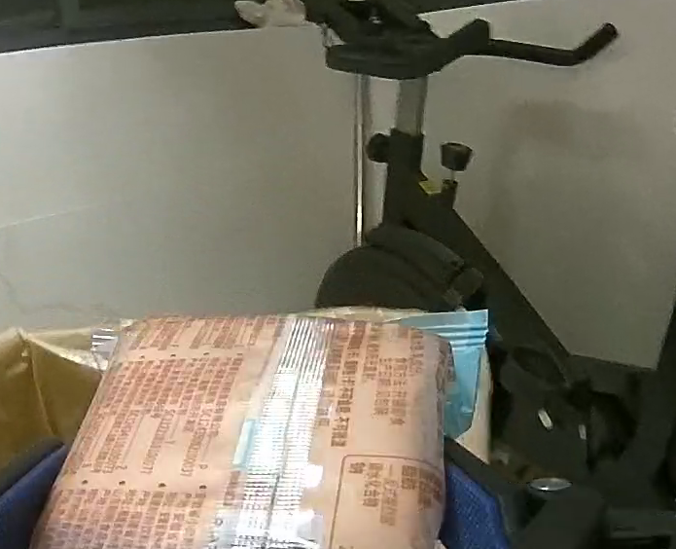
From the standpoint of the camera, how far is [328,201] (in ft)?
5.16

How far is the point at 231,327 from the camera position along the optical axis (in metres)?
0.14

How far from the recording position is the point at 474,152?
4.740 feet

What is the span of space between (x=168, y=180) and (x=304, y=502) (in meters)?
1.28

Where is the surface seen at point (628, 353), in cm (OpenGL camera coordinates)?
(54.0, -14.5, -125.7)

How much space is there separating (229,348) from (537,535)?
0.248 ft

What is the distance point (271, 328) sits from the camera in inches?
5.69

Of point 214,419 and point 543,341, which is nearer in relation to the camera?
point 214,419

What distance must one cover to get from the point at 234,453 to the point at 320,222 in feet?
4.77

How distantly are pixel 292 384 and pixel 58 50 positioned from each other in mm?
1223

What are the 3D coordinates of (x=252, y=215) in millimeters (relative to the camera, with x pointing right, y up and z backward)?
(-172, 119, -1456)

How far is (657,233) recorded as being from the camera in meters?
1.16

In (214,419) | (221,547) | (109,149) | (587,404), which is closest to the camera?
(221,547)

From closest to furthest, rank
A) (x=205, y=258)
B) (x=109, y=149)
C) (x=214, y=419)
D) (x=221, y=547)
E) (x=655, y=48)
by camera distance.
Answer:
(x=221, y=547) → (x=214, y=419) → (x=655, y=48) → (x=109, y=149) → (x=205, y=258)

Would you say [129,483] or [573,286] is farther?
[573,286]

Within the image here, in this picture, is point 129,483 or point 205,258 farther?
point 205,258

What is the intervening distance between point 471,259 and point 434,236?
80 mm

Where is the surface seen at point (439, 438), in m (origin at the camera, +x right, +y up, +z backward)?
(0.018, -0.028, -0.123)

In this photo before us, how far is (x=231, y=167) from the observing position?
1419 millimetres

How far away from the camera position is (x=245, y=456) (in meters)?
0.12

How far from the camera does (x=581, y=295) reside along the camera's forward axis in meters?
1.32

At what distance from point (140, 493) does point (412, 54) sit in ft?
3.20

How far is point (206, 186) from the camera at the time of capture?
138.4 centimetres
